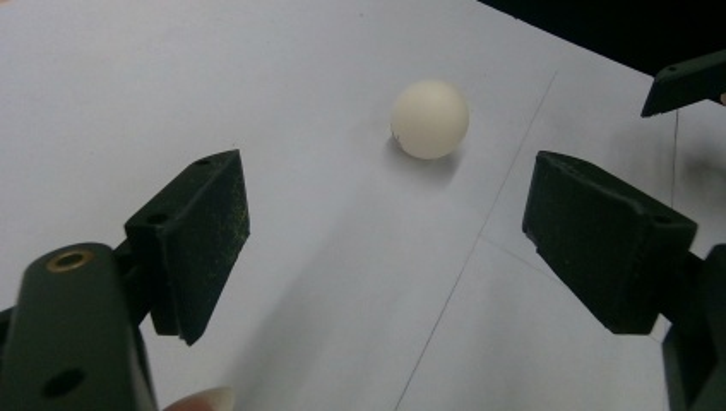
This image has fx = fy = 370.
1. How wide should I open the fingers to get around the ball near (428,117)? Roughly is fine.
approximately 0.04 m
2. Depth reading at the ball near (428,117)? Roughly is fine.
approximately 0.17 m
